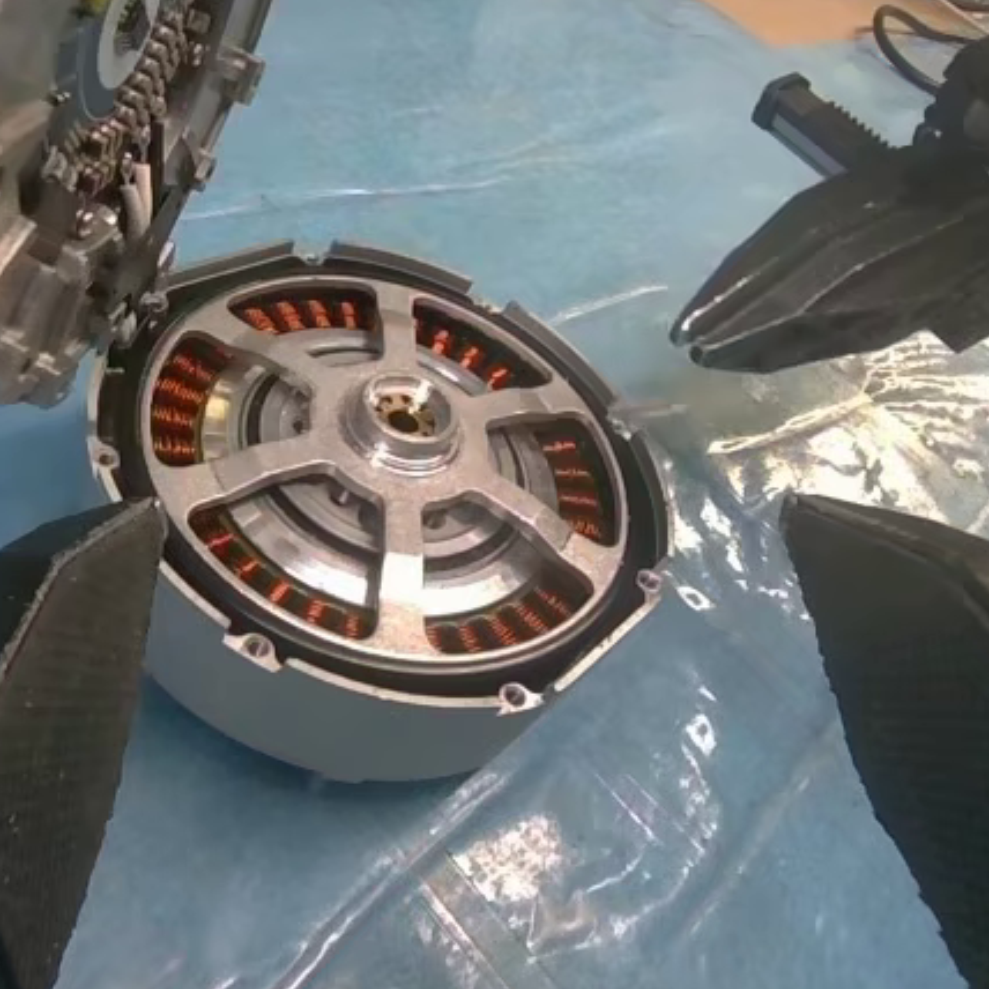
Measured across, the spoked rotor at (384, 493) comes to 3.2 in.
The photo places the spoked rotor at (384, 493) at a depth of 5.3 in.
